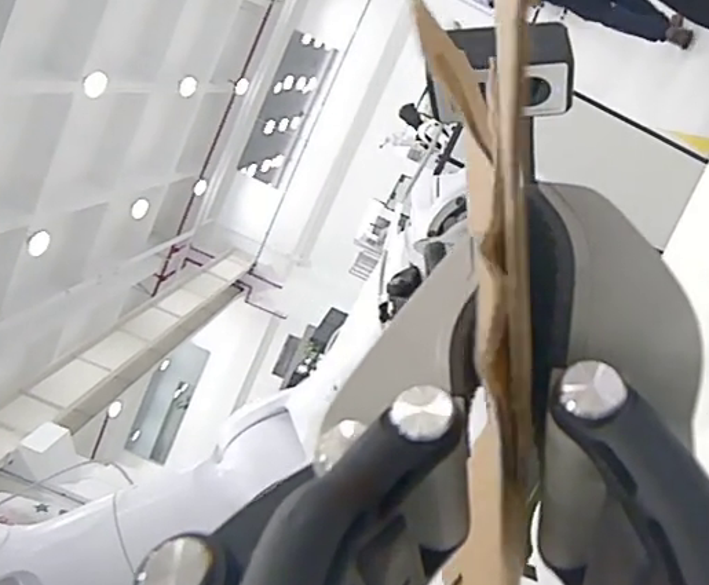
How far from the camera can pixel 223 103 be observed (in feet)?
21.11

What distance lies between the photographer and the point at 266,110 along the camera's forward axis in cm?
630.3

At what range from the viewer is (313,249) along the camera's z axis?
20.505 ft

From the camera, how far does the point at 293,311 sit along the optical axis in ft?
20.30

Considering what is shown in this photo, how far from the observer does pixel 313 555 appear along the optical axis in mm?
75

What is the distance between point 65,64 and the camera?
4.88 metres

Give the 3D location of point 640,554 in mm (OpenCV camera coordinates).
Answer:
(32, 30, 72)

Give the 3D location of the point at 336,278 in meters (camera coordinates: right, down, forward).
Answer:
(-0.170, -0.171, 6.199)

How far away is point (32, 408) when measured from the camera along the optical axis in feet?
19.49

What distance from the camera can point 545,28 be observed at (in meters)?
0.28

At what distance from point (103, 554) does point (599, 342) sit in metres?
0.60

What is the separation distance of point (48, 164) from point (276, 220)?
72.39 inches

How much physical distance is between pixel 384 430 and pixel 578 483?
0.083 ft

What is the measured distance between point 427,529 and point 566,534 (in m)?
0.02

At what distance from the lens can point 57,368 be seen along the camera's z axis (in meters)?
6.42

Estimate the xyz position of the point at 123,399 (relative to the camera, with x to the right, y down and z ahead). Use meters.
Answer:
(-1.917, 0.858, 6.280)
